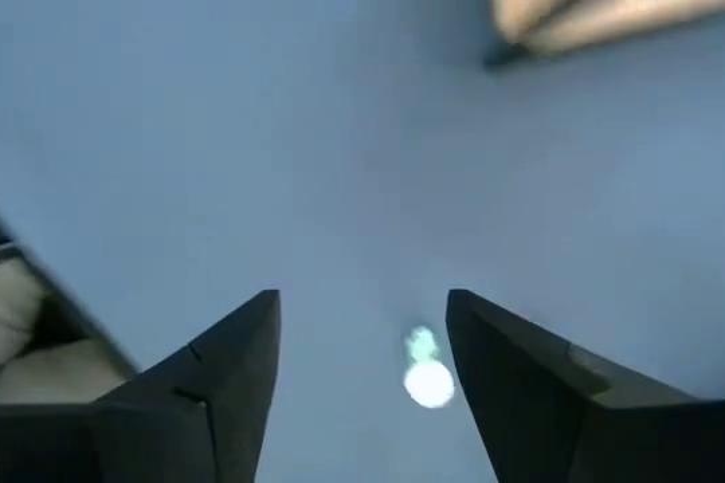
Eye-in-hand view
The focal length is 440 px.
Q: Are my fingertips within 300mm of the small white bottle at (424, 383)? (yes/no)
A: Yes.
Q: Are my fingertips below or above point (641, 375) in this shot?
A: Above.
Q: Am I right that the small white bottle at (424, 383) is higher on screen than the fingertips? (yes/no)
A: No.
